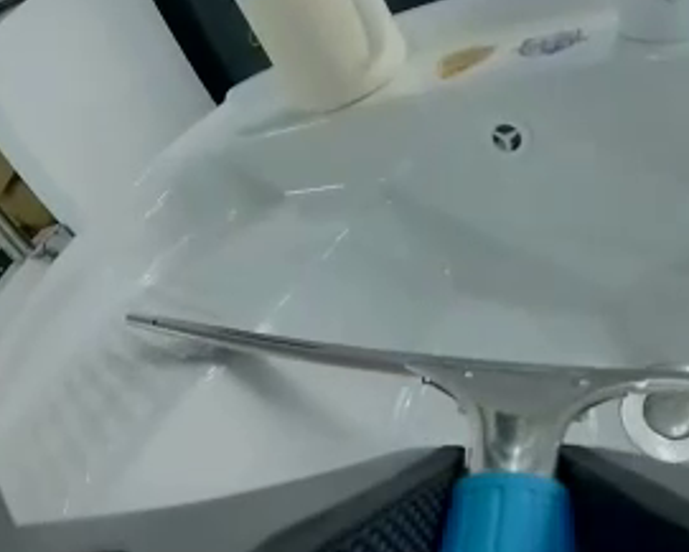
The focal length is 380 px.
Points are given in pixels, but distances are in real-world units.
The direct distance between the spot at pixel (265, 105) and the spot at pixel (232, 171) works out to 6.3 centimetres.
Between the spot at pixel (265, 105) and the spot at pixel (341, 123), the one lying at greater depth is the spot at pixel (265, 105).
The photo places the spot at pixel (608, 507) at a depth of 6.5 centimetres.
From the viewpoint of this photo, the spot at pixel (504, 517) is 7.7 centimetres away.
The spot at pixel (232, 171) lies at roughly 33.7 centimetres from the camera.
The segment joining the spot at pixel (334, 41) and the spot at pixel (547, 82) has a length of 12.7 centimetres.
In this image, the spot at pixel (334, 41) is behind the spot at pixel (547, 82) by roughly 6.2 centimetres.
